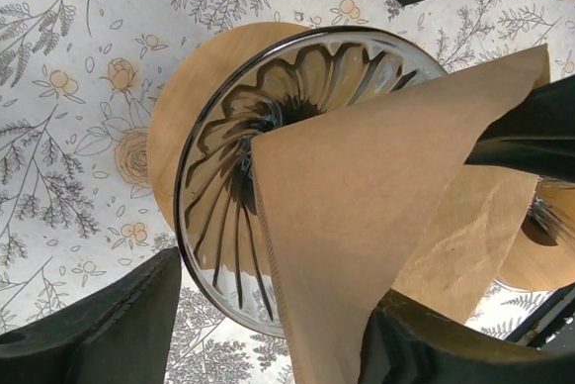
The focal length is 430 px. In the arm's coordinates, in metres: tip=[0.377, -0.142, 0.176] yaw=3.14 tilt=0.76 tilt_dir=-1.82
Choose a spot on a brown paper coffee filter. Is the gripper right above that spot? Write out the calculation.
Brown paper coffee filter: at (351, 192)
Going straight down, the gripper lands at: (245, 256)
Error right in the picture ≈ 0.021 m
Error up in the picture ≈ 0.029 m
Picture right, in the arm's axes = (cos(yaw), sin(yaw)) = (cos(3.14), sin(3.14)) = (-1.000, 0.002)
Picture up, in the arm's axes = (-sin(yaw), cos(yaw)) = (-0.002, -1.000)
Move = error right · picture right + error up · picture up = 0.021 · (-1.000, 0.002) + 0.029 · (-0.002, -1.000) = (-0.021, -0.029) m
Target = tip + move = (0.377, -0.142) + (-0.021, -0.029) = (0.356, -0.171) m
Length of the move = √((-0.021)² + (-0.029)²) = 0.036 m
Lined up (within 0.02 m)? 0.036 ≥ 0.02, so no
